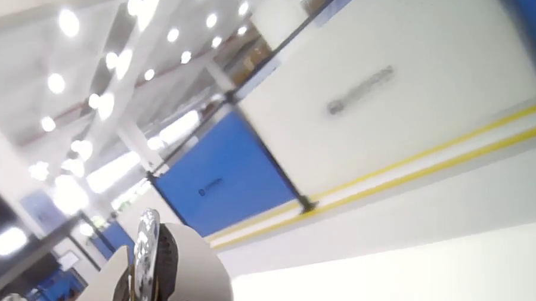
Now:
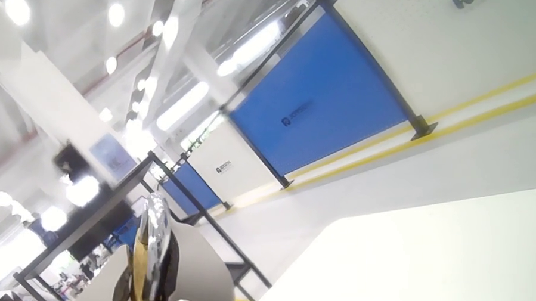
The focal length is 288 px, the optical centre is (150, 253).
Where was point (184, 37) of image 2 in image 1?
[118, 112]
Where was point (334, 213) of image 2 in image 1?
[244, 272]
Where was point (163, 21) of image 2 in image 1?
[99, 95]
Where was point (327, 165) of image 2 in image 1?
[238, 231]
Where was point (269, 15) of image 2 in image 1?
[190, 105]
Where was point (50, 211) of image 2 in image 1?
out of view
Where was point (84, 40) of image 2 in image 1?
[23, 100]
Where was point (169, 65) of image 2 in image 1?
[103, 133]
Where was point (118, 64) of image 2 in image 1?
[55, 126]
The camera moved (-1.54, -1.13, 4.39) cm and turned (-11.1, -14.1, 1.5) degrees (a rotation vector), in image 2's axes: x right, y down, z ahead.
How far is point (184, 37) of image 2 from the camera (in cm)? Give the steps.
In image 1: (118, 112)
Lens distortion: too large to triangulate
Estimated depth: about 428.6 cm
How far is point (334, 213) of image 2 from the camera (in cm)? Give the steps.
In image 1: (244, 272)
Lens distortion: too large to triangulate
Estimated depth: about 205.2 cm
